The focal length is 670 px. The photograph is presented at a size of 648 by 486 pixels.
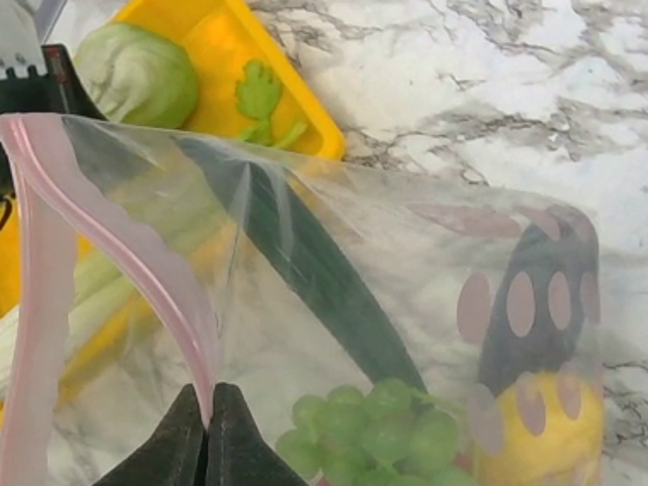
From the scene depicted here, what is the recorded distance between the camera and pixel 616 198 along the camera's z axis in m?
0.45

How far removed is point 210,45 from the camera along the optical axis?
0.60 m

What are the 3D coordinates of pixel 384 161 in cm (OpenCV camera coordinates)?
(4.3, -5.9, 51.1)

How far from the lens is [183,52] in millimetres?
564

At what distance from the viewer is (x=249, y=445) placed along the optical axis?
3.94 inches

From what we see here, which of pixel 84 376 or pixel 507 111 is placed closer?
pixel 507 111

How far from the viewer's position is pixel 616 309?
1.396 feet

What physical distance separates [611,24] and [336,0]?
0.21m

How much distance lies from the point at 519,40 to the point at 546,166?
3.82 inches

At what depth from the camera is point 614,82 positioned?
467 millimetres

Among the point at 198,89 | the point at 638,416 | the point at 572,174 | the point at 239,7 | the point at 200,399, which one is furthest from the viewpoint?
the point at 198,89

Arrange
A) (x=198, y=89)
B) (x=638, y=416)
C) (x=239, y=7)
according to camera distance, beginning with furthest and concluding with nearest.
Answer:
(x=198, y=89)
(x=239, y=7)
(x=638, y=416)

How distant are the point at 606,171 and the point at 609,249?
0.05 metres

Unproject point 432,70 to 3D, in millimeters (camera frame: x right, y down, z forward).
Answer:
(77, -125, 518)

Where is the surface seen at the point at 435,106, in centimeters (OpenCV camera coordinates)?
(7.9, -9.7, 50.9)

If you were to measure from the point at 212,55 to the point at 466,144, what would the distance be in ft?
0.80

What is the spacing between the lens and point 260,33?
0.51 meters

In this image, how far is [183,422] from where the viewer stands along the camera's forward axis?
4.36 inches

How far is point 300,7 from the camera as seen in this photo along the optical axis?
58.0 cm

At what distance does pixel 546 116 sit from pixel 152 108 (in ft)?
0.94

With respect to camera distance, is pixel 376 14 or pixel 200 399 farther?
pixel 376 14

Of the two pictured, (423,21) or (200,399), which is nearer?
(200,399)
